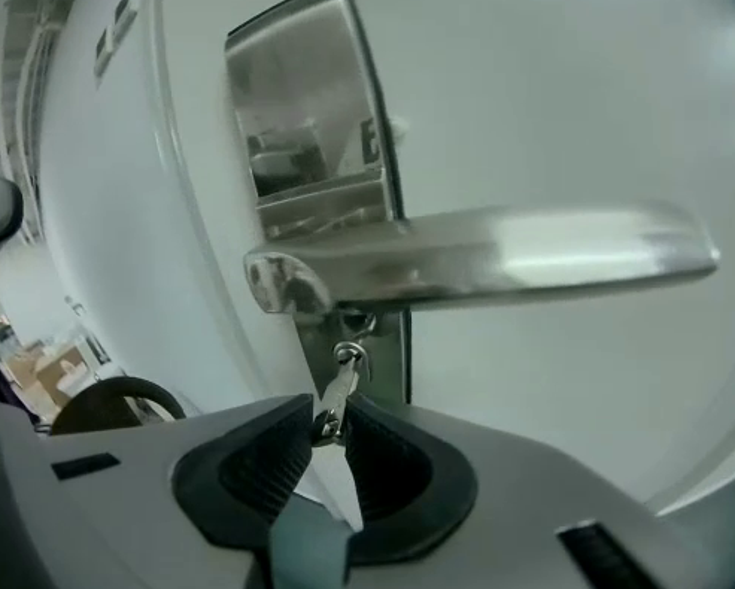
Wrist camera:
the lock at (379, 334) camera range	5 inches.
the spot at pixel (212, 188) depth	4 inches.
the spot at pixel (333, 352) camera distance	5 inches.
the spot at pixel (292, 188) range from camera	4 inches.
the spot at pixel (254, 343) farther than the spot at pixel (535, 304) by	2 inches.
